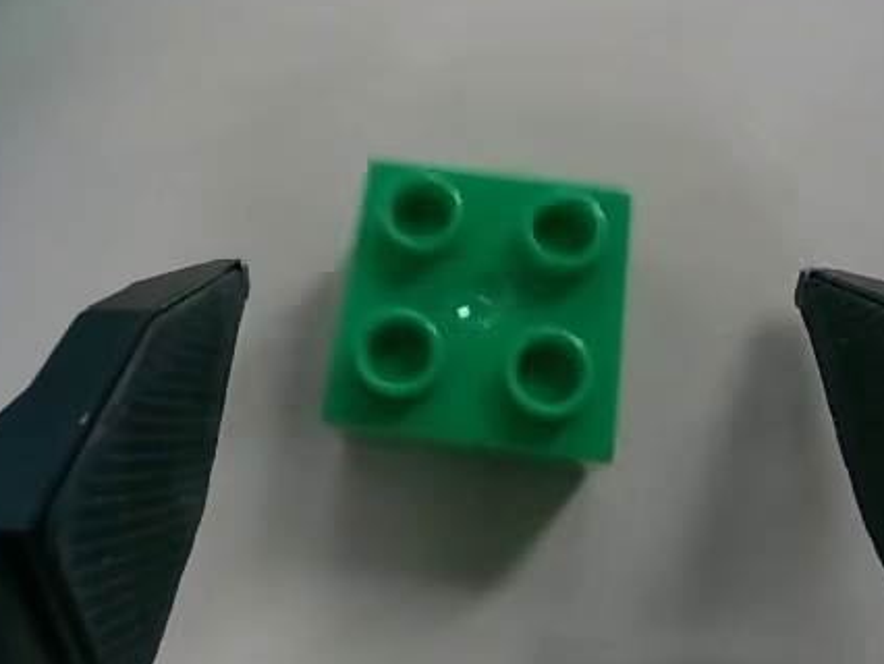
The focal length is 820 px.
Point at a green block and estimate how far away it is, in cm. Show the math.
Pixel: (482, 312)
Edge pixels: (346, 296), (620, 328)
Size in pixels = sqrt((620 - 346)^2 + (328 - 296)^2) = 276 px
Real size ≈ 3.2 cm
Depth = focal length * real size / size in pixels = 820 * 3.2 / 276 = 9.5 cm
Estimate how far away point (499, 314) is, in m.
0.094
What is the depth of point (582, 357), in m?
0.090
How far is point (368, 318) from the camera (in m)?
0.093
